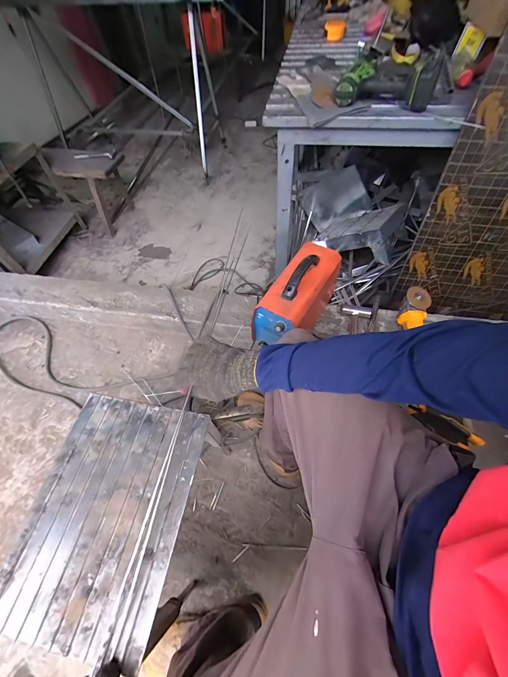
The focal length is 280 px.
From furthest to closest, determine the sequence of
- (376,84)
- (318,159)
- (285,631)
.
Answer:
(318,159), (376,84), (285,631)

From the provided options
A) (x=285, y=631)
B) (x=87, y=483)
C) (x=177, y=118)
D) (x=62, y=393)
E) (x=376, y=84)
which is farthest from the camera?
(x=177, y=118)

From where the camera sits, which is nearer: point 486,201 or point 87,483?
point 87,483

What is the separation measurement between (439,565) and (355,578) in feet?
0.371

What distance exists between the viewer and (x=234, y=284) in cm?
161.2

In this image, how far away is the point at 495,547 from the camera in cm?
20.6

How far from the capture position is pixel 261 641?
12.82 inches

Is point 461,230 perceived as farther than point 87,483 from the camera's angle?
Yes

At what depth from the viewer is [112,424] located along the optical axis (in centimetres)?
53.2

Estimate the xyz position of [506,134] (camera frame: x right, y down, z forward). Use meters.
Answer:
(0.619, -0.501, 0.681)

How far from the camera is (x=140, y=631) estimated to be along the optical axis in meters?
0.384

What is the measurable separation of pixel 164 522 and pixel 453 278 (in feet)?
3.585

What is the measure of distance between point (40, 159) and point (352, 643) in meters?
2.247

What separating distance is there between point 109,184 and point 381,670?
265.2cm

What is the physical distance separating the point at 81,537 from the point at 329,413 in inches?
17.41

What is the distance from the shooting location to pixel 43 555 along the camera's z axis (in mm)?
430

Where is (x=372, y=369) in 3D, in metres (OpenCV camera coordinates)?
(0.151, 0.039, 0.354)

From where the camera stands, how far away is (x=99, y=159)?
162.4 cm

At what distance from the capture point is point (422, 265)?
0.945 meters

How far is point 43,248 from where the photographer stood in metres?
1.660

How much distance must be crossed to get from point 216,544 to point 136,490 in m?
0.416

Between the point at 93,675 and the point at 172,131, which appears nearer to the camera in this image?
the point at 93,675

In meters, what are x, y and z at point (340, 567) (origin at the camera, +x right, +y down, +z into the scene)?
(0.108, 0.286, 0.348)
